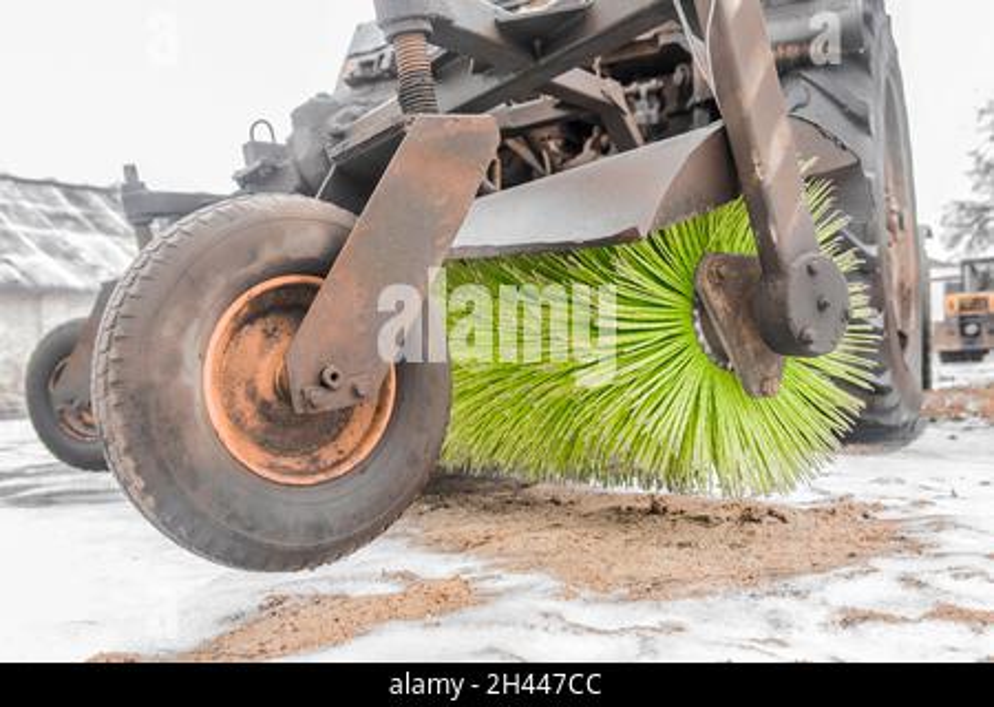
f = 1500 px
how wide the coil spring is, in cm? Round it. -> approximately 5 cm
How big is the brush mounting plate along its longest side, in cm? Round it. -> approximately 27 cm
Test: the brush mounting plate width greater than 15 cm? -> no
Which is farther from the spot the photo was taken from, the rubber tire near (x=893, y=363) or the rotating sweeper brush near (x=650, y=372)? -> the rubber tire
